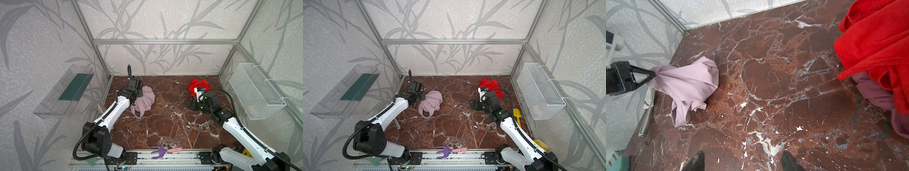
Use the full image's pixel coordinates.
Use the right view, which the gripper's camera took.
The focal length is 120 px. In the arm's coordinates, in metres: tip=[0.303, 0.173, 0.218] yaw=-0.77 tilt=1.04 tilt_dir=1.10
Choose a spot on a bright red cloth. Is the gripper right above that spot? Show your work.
Bright red cloth: pixel (877, 37)
Where the gripper would land: (784, 157)
Gap right in the picture ≈ 0.187 m
Gap up in the picture ≈ 0.155 m
Picture right, in the arm's axes = (cos(yaw), sin(yaw)) = (cos(-0.77), sin(-0.77)) = (0.718, -0.696)
Picture up, in the arm's axes = (-sin(yaw), cos(yaw)) = (0.696, 0.718)
Move = gap right × picture right + gap up × picture up = 0.187 × (0.718, -0.696) + 0.155 × (0.696, 0.718) = (0.242, -0.019) m
Target = tip + move = (0.303, 0.173) + (0.242, -0.019) = (0.545, 0.154) m
Length of the move = √(0.242² + (-0.019)²) = 0.243 m
Lined up (within 0.02 m)? 0.243 ≥ 0.02, so no
